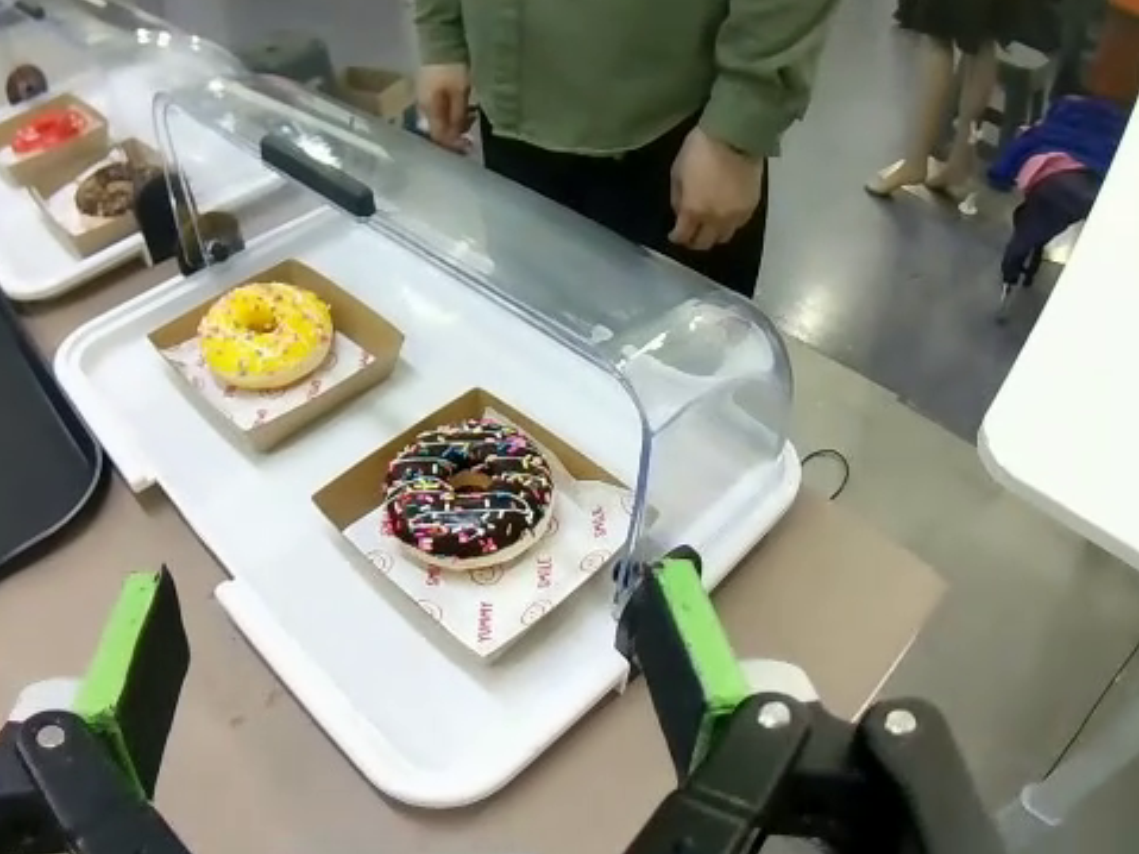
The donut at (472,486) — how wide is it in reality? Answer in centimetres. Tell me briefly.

I'd put it at 9.0 cm.

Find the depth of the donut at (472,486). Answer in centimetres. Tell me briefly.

It's roughly 46.3 cm from the lens.

